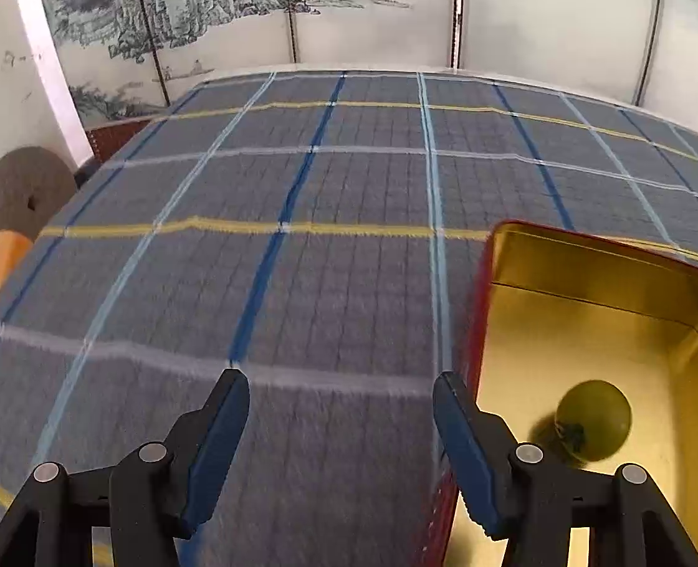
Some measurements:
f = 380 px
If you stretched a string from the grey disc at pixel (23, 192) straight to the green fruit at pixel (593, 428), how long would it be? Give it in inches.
Around 63.0 inches, point to point.
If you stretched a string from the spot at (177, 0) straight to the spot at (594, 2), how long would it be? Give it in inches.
Around 44.9 inches, point to point.
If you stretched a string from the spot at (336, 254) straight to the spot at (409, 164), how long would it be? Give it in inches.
Around 4.7 inches, point to point.
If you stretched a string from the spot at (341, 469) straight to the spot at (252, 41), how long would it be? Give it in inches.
Around 46.1 inches, point to point.
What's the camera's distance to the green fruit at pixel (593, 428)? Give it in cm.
Roughly 12.2 centimeters from the viewpoint.
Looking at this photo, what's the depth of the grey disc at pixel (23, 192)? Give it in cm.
It's roughly 99.2 centimeters from the lens.
